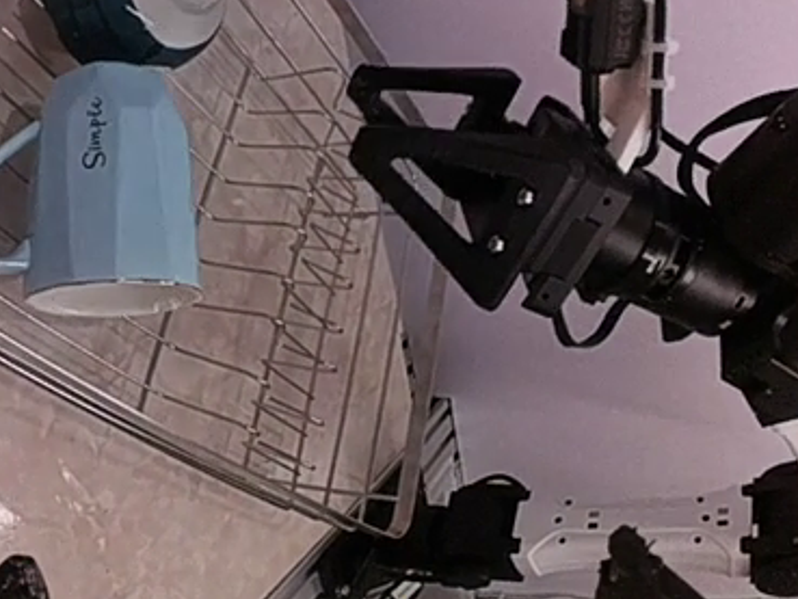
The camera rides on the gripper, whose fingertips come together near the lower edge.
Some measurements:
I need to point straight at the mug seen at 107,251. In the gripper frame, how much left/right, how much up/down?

left by 3.4 inches, then down by 2.4 inches

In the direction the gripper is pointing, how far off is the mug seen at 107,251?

~8.2 inches

